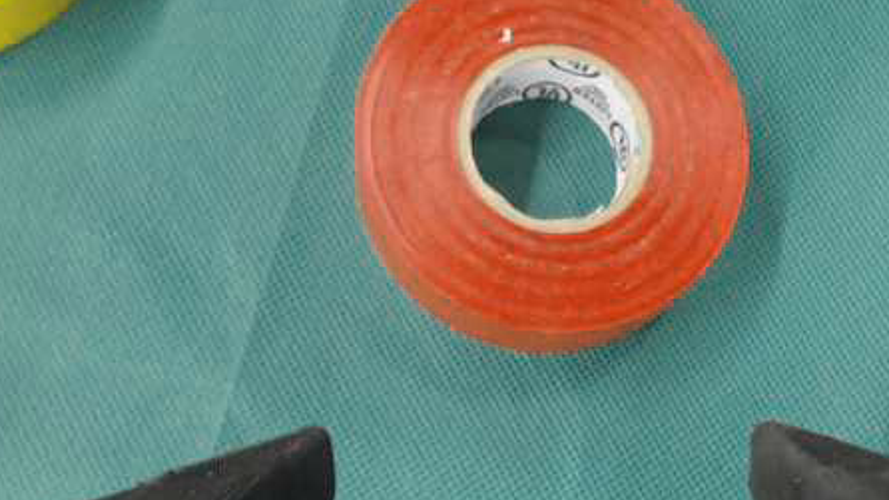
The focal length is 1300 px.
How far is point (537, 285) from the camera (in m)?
0.233
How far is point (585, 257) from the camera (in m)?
0.235
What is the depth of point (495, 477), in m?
0.245
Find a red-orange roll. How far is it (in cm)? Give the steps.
Pixel: (575, 30)
Edges: (406, 10), (686, 290)
Size in pixels = sqrt((686 - 406)**2 + (290 - 10)**2) = 396 px
Actual size ~ 7.3 cm
Depth = focal length * actual size / size in pixels = 1300 * 7.3 / 396 = 24.0 cm
